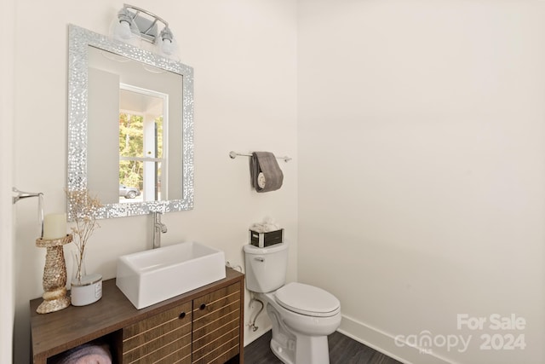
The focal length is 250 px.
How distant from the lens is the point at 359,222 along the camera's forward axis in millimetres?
1965

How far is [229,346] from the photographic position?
1.29 metres

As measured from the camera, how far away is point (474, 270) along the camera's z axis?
4.94 feet

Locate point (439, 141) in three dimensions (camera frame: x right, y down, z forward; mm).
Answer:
(1096, -268, 1616)

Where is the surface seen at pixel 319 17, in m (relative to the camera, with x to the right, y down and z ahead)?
(0.42, -1.46, 2.19)

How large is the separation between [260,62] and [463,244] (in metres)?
1.94

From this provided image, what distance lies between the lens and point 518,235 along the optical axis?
1.38m

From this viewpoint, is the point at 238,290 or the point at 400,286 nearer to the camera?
the point at 238,290

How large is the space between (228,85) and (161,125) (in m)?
0.59

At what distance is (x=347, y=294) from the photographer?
204cm

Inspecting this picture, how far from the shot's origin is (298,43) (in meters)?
2.35

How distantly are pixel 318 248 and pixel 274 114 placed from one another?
1.25m

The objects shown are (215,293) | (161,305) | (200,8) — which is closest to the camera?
(161,305)

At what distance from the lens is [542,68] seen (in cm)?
131

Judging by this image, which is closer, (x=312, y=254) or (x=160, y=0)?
(x=160, y=0)

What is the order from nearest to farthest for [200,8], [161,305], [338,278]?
[161,305] → [200,8] → [338,278]

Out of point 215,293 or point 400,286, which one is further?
point 400,286

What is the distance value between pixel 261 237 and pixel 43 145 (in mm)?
1328

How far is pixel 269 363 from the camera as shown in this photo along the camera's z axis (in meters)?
1.73

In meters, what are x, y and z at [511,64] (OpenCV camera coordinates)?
(1.35, -0.66, 1.39)

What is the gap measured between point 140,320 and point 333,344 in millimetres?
1560

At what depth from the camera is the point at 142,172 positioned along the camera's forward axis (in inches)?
54.8

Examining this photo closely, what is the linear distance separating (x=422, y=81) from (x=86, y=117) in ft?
6.59
